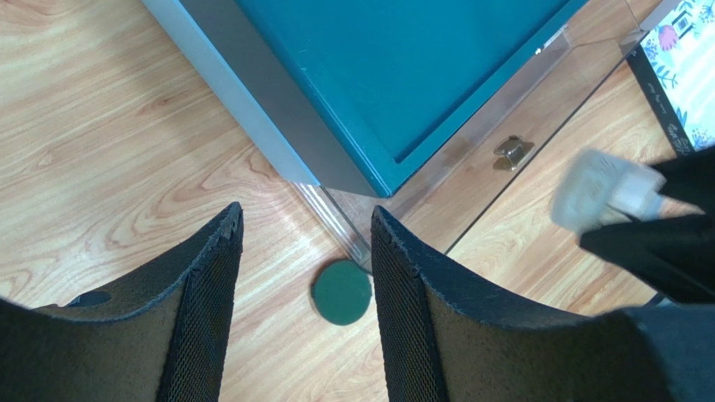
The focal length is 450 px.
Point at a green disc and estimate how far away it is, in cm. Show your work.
Pixel: (340, 290)
Endpoints: (321, 314), (364, 271)
Size in the image = √((364 - 321)² + (314 - 271)²) = 61 px
Physical size ≈ 5.0 cm
Distance from the camera = focal length × physical size / size in the image = 450 × 5.0 / 61 = 36.9 cm
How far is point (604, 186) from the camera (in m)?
0.26
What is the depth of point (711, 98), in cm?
51.2
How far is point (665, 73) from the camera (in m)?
0.49
